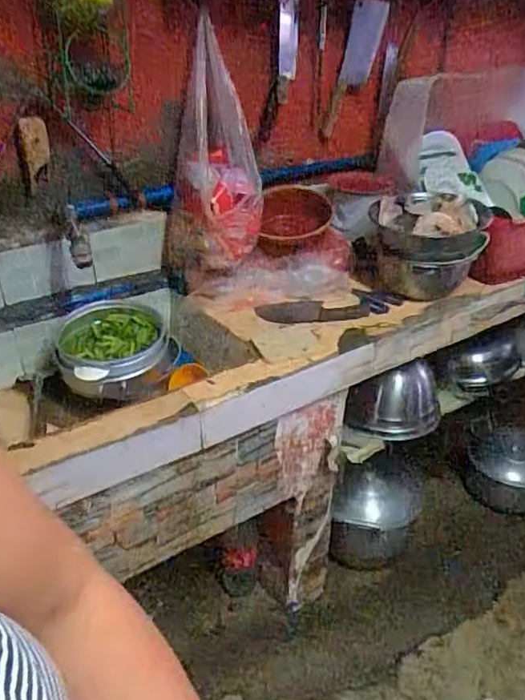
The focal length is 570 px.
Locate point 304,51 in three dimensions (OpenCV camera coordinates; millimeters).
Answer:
(115, -827, 1569)

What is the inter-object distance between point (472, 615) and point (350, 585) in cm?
32.8

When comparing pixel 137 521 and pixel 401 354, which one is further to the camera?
pixel 401 354

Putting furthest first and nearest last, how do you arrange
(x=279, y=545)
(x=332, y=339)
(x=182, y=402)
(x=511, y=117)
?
(x=511, y=117) > (x=279, y=545) > (x=332, y=339) > (x=182, y=402)

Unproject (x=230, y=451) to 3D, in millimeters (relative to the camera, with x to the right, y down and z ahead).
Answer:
(-61, 191, 1089)

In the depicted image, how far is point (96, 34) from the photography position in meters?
1.03

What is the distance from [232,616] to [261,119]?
4.167ft

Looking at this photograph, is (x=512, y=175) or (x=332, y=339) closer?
(x=332, y=339)

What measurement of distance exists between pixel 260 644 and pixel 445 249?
106.1 cm

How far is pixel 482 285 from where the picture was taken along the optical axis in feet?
4.61

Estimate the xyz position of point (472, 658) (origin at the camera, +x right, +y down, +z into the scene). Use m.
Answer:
(0.525, 0.772, 1.470)

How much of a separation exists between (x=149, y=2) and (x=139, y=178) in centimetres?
33.8

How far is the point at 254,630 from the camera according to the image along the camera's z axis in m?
1.49

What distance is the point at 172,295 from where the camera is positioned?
4.364 ft

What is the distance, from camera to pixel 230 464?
111.1 cm

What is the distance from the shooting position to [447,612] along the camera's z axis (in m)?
1.58

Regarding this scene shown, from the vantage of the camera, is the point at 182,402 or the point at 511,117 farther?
the point at 511,117

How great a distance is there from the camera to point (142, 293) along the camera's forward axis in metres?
1.31

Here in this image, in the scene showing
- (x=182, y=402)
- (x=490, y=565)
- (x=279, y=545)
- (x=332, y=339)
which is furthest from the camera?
(x=490, y=565)

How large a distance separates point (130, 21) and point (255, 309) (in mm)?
614

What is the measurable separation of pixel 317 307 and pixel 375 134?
2.003 ft

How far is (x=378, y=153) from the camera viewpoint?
1520mm

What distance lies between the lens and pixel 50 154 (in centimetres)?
113.2
